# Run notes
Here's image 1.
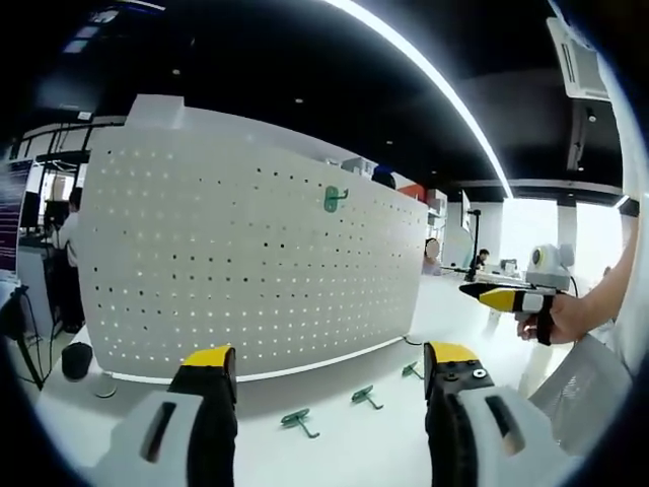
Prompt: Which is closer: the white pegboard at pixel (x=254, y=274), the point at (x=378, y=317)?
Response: the white pegboard at pixel (x=254, y=274)

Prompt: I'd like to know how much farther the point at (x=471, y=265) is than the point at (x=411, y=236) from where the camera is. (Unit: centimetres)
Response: 145.3 cm

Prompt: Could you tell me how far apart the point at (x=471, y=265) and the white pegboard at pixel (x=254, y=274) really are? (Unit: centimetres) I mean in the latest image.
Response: 235.0 cm

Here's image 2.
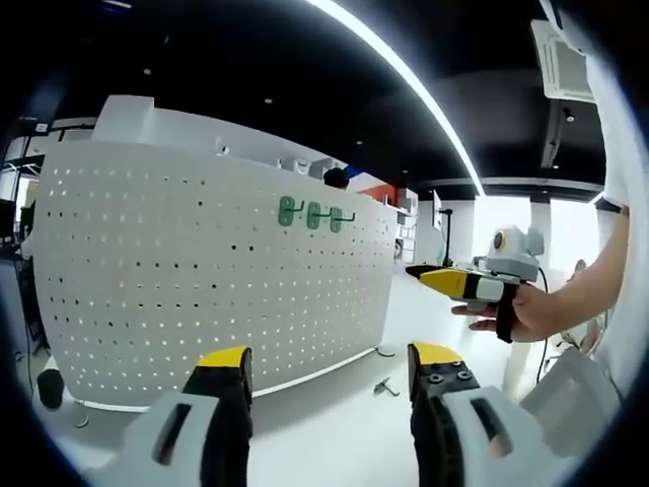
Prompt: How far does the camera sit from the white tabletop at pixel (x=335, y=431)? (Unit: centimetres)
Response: 23.2 cm

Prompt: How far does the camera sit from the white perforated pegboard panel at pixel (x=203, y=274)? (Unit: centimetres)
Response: 23.7 cm

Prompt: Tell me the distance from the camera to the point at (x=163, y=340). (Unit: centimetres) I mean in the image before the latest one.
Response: 21.8 cm

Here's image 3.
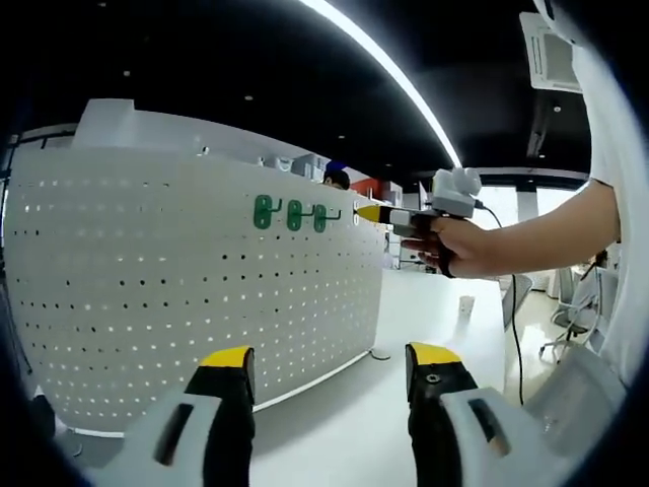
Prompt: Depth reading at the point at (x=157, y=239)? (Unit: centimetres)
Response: 17.4 cm

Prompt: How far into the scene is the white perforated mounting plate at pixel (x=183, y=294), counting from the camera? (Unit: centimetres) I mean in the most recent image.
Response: 19.7 cm

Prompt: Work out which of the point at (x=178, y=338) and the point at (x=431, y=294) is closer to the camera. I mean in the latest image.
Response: the point at (x=178, y=338)

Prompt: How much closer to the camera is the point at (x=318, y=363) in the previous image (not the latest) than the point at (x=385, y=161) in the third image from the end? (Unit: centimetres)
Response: 327.2 cm

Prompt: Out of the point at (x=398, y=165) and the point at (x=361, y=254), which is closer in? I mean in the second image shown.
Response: the point at (x=361, y=254)

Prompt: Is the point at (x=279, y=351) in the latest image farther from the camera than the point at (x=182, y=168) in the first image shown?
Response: yes

